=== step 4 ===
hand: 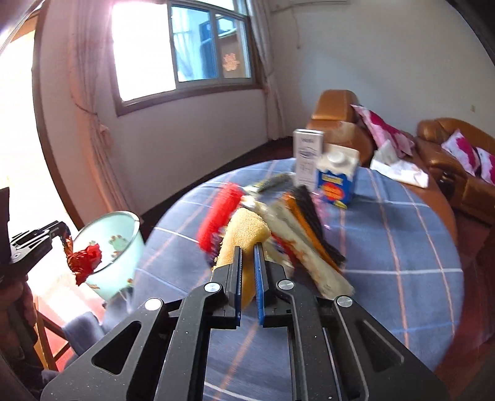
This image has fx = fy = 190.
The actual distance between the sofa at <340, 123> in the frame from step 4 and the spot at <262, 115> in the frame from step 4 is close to fifty-six inches.
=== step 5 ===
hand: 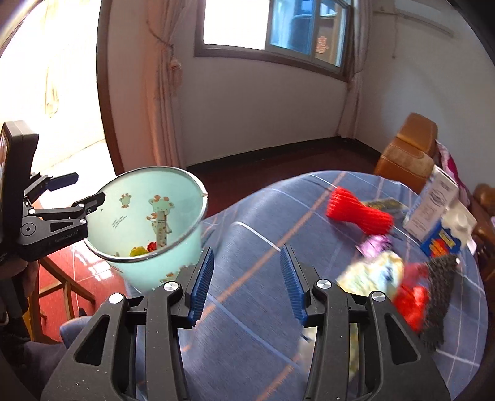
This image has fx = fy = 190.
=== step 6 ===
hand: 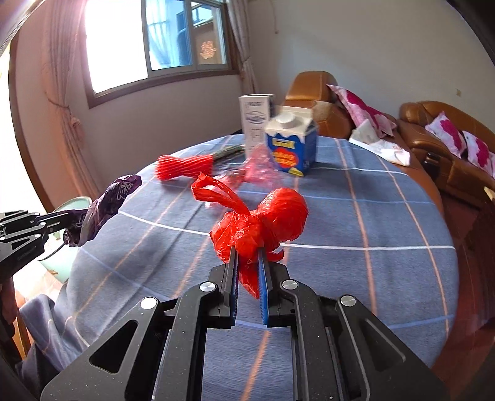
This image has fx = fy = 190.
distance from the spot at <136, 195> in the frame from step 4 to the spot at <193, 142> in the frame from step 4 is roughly twenty-six inches
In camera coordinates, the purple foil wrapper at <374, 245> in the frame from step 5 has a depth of eight inches.
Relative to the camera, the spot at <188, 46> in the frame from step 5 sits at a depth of thirty inches.
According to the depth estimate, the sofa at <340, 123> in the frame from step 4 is forty inches from the camera.
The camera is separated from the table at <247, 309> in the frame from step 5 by six inches.
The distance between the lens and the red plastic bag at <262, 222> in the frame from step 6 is five inches.
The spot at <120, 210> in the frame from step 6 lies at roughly ten inches from the camera.
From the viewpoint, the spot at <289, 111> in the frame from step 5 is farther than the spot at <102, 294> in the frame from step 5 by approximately thirty-five inches.
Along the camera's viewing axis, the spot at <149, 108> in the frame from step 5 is thirty-two inches out.
